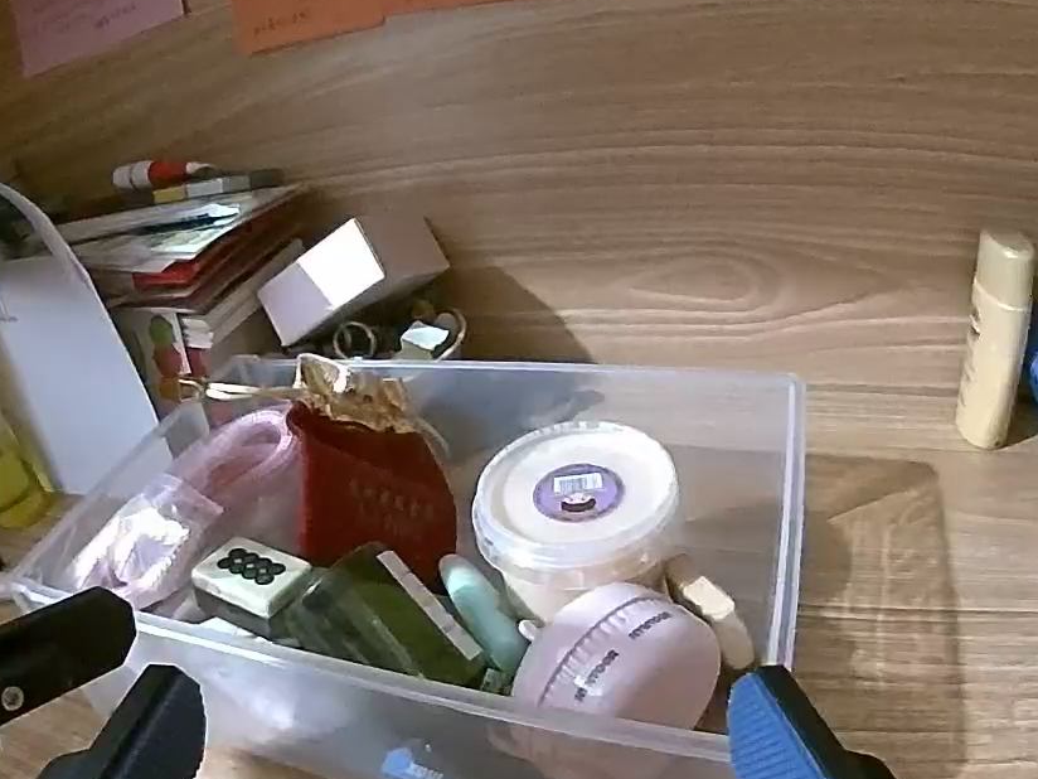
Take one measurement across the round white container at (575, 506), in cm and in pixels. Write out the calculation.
Real size ≈ 6.5 cm
Edges: (479, 547), (676, 476)
Apparent size = √((676 - 479)² + (547 - 476)²) = 209 px
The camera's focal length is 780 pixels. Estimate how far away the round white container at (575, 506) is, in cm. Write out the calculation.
Distance = focal length · real size / apparent size = 780 · 6.5 / 209 = 24.3 cm
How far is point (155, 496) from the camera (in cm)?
23.9
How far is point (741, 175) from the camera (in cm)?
33.3
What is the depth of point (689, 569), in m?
0.238
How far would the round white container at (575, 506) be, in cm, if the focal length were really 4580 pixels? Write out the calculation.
Distance = focal length · real size / apparent size = 4580 · 6.5 / 209 = 142.4 cm
